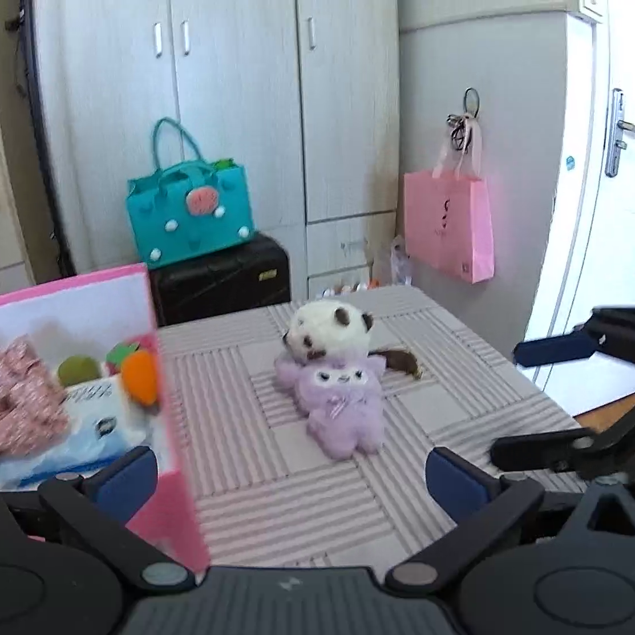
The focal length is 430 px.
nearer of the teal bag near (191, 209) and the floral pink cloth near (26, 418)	the floral pink cloth
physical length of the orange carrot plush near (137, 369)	0.05 m
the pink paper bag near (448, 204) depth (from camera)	1.02 m
